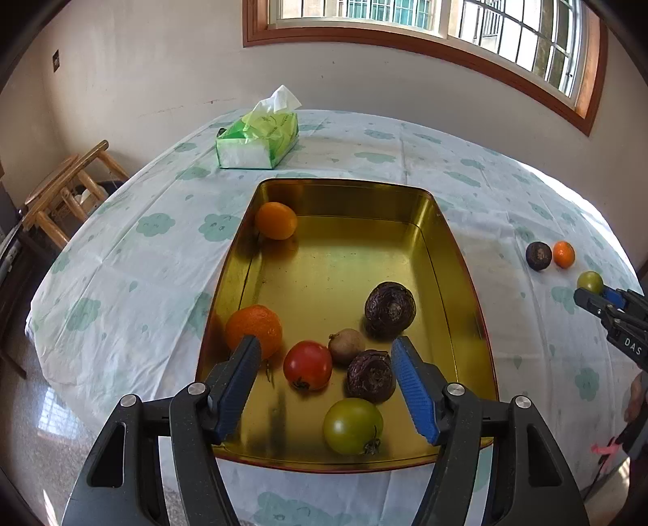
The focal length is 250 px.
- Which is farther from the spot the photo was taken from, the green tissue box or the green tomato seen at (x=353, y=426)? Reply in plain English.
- The green tissue box is farther.
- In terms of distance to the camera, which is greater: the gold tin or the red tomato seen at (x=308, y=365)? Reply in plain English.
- It's the gold tin.
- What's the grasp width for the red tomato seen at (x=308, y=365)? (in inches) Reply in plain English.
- Something like 1.2 inches.
